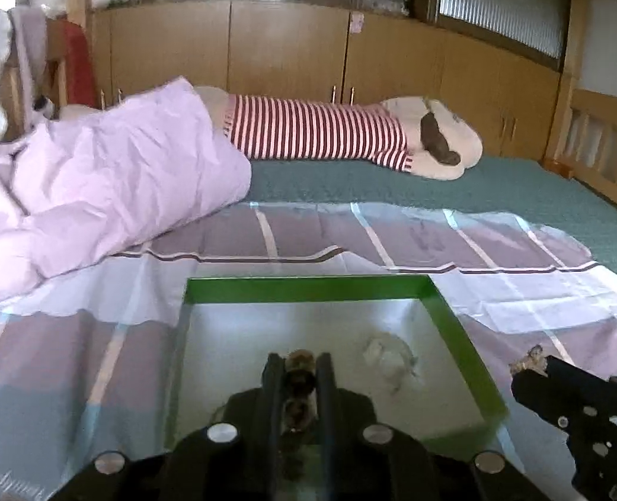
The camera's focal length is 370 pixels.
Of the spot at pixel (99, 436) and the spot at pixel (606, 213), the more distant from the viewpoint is the spot at pixel (606, 213).
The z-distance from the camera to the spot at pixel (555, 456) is eleven inches.
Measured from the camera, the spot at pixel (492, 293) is twenty inches away.
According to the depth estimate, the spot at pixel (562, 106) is fifty inches from the camera.
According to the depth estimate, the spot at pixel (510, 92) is forty-nine inches from the camera.
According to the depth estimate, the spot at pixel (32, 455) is nine inches from the camera.
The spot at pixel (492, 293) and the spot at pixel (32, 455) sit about twenty-five inches from each other.
